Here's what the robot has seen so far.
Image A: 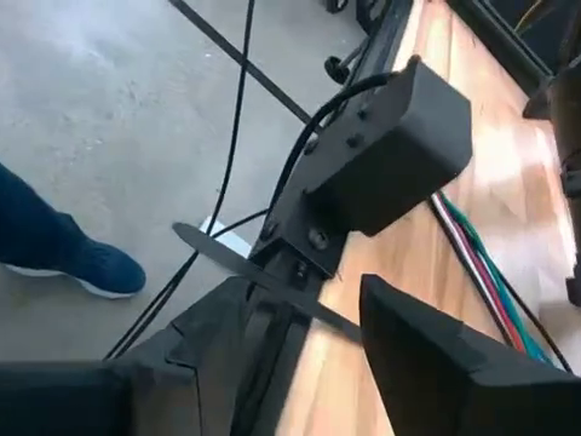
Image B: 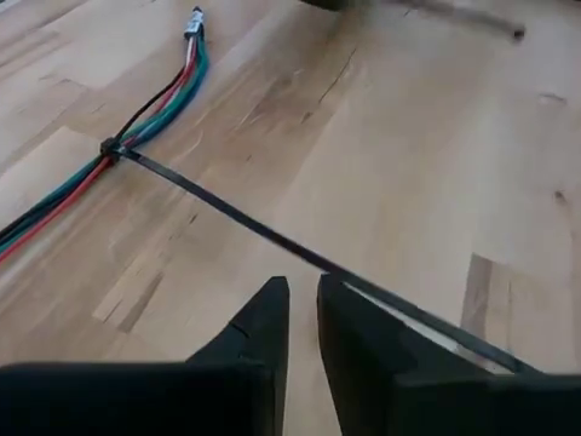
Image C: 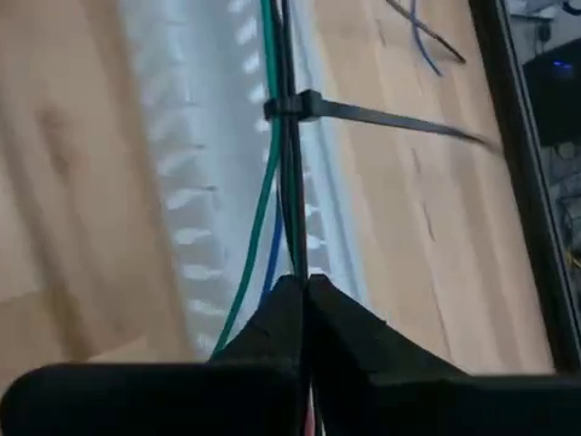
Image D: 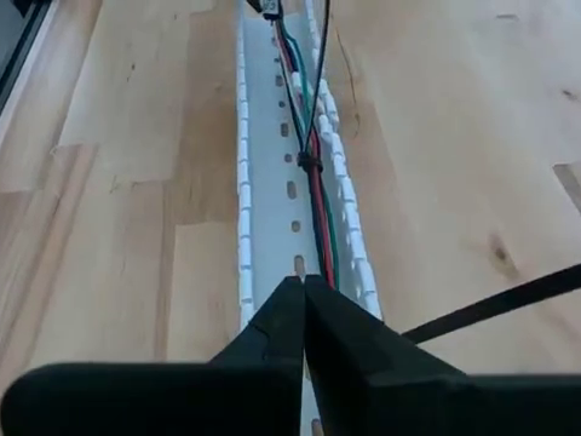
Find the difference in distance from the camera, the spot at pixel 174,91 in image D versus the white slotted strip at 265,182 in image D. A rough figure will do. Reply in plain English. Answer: The range offset of the spot at pixel 174,91 in image D beyond the white slotted strip at 265,182 in image D is 5 centimeters.
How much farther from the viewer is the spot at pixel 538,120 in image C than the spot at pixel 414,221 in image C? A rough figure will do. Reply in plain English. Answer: The depth gap between the spot at pixel 414,221 in image C and the farther spot at pixel 538,120 in image C is 187 centimeters.
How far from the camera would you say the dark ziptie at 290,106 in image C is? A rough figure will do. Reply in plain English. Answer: The camera is separated from the dark ziptie at 290,106 in image C by 11 centimeters.
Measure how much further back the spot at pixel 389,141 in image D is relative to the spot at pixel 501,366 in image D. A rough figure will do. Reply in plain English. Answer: Relative to the camera, the spot at pixel 389,141 in image D is deeper than the spot at pixel 501,366 in image D by 8 centimeters.
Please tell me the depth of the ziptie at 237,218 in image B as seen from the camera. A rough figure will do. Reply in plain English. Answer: The ziptie at 237,218 in image B appears at a camera distance of 19 centimeters.
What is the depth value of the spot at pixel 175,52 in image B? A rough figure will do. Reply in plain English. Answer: The depth of the spot at pixel 175,52 in image B is 27 centimeters.
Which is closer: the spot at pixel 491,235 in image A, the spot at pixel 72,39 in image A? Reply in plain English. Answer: Measured from the camera, the closer of the spot at pixel 491,235 in image A and the spot at pixel 72,39 in image A is the spot at pixel 491,235 in image A.
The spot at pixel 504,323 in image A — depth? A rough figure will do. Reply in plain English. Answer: The spot at pixel 504,323 in image A lies at roughly 20 centimeters from the camera.
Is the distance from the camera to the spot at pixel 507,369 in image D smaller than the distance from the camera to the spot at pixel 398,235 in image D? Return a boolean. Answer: True
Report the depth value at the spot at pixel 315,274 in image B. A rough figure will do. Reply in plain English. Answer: The spot at pixel 315,274 in image B appears at a camera distance of 17 centimeters.
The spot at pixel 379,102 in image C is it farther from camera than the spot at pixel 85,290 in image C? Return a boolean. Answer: True
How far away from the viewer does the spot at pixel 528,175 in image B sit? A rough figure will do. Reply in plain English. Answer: The distance from the camera to the spot at pixel 528,175 in image B is 23 centimeters.
